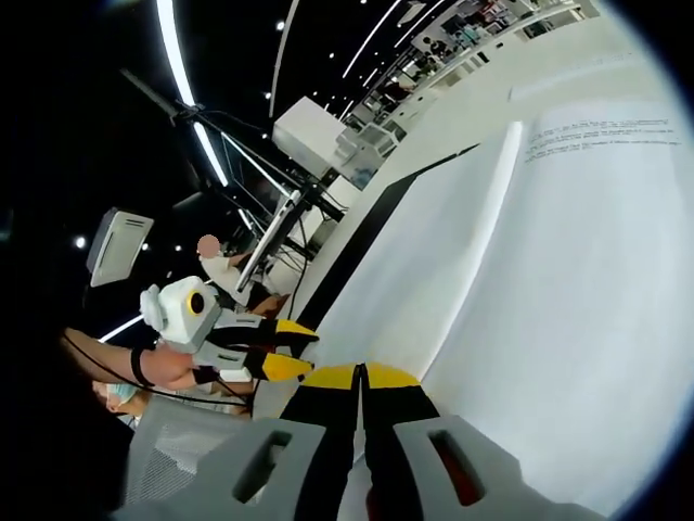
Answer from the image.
Question: Estimate depth: the surface at column 535, row 265. Answer in centimeters.
Answer: About 7.8 centimetres.

Question: The surface at column 328, row 175 or the surface at column 364, row 130: which one is nearer the camera?
Answer: The surface at column 364, row 130.

Question: What's the as-the-crow-flies distance from the surface at column 364, row 130 to the surface at column 449, row 351 (centimeters)?
Answer: About 340.4 centimetres.

Question: Depth of the surface at column 449, row 351 from the viewer (centimeters)?
Answer: About 9.5 centimetres.

